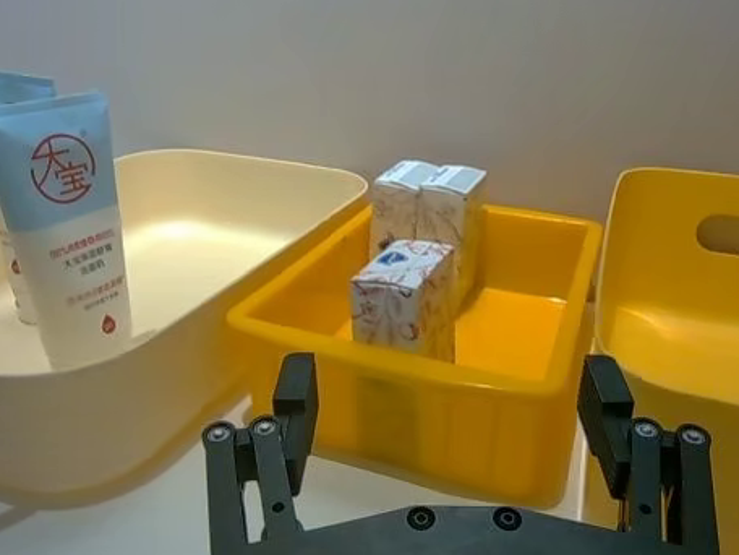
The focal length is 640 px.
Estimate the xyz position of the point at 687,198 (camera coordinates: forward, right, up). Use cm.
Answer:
(44.4, 23.1, 5.7)

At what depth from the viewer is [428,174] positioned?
1.535 feet

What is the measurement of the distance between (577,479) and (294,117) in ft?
1.267

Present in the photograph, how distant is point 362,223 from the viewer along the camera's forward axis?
475 mm

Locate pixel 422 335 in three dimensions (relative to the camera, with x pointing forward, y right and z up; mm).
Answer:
(311, 26, -28)

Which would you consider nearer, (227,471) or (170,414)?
(227,471)

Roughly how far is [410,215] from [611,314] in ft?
0.559

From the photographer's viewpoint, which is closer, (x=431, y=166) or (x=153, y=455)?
(x=153, y=455)

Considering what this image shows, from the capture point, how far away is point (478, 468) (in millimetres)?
317

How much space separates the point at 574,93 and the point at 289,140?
0.256 meters

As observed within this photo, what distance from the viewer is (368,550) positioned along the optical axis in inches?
4.57

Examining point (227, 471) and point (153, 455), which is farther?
point (153, 455)

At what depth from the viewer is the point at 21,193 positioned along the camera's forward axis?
1.110 ft

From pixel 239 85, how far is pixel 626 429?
510 mm

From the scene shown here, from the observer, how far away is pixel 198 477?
33.9 centimetres

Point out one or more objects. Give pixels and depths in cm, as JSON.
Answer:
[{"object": "tray", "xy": [425, 411], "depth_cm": 31.2}]

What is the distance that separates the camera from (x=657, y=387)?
20.3cm

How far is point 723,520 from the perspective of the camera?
0.214 meters
